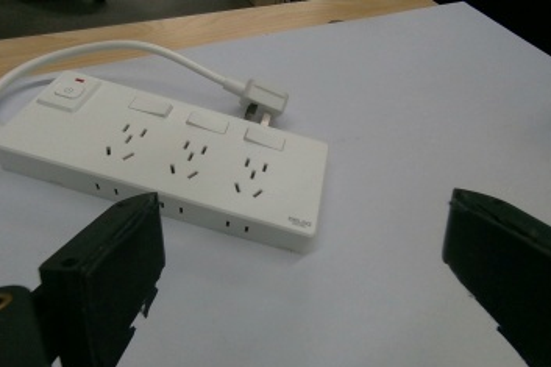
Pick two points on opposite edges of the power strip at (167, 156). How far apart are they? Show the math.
True size ≈ 21.3 cm
Edges: (17, 113), (320, 201)
Size in the image = √((320 − 17)² + (201 − 113)²) = 316 px
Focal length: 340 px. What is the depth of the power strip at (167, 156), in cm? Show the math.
Distance = focal length × true size / size in the image = 340 × 21.3 / 316 = 22.9 cm
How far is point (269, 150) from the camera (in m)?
0.247
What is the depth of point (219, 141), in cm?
24.3
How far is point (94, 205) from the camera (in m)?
0.224
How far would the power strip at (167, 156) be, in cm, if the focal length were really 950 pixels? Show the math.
Distance = focal length × true size / size in the image = 950 × 21.3 / 316 = 64.0 cm
